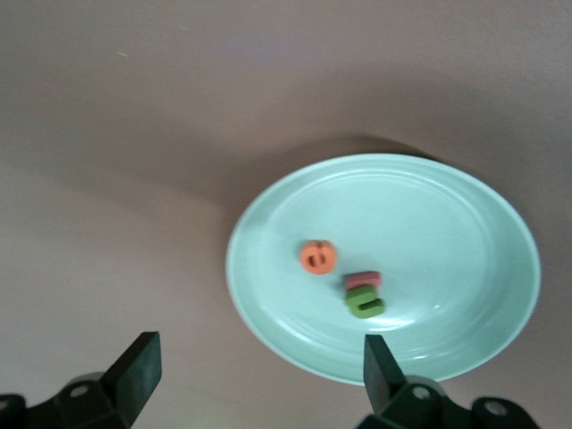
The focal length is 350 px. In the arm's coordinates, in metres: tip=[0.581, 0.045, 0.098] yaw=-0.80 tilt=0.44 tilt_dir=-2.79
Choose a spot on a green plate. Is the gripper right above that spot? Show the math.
Green plate: pixel (465, 259)
Spot straight below the gripper: (295, 238)
Error right in the picture ≈ 0.113 m
Error up in the picture ≈ -0.005 m
Picture right, in the arm's axes = (cos(yaw), sin(yaw)) = (cos(-0.80), sin(-0.80)) = (0.697, -0.717)
Picture up, in the arm's axes = (-sin(yaw), cos(yaw)) = (0.717, 0.697)
Move = error right * picture right + error up * picture up = 0.113 * (0.697, -0.717) + (-0.005) * (0.717, 0.697) = (0.075, -0.085) m
Target = tip + move = (0.581, 0.045) + (0.075, -0.085) = (0.656, -0.040) m
Length of the move = sqrt(0.075^2 + (-0.085)^2) = 0.113 m
Lined up (within 0.02 m)? 0.113 >= 0.02, so no
